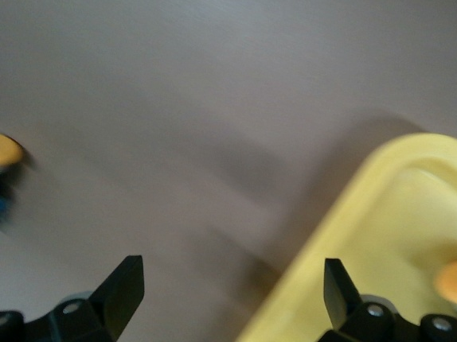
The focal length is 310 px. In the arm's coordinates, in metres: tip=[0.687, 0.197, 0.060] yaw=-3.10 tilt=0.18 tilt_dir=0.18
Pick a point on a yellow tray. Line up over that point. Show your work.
Yellow tray: pixel (423, 206)
Going straight down, the gripper lands at: (256, 222)
Offset right in the picture ≈ 0.112 m
Offset up in the picture ≈ 0.018 m
Picture right, in the arm's axes = (cos(yaw), sin(yaw)) = (cos(-3.10), sin(-3.10)) = (-0.999, -0.042)
Picture up, in the arm's axes = (-sin(yaw), cos(yaw)) = (0.042, -0.999)
Move = offset right × picture right + offset up × picture up = 0.112 × (-0.999, -0.042) + 0.018 × (0.042, -0.999) = (-0.111, -0.023) m
New position = tip + move = (0.687, 0.197) + (-0.111, -0.023) = (0.576, 0.174) m
Distance to move = √((-0.111)² + (-0.023)²) = 0.113 m
Lined up already (within 0.02 m)? 0.113 ≥ 0.02, so no
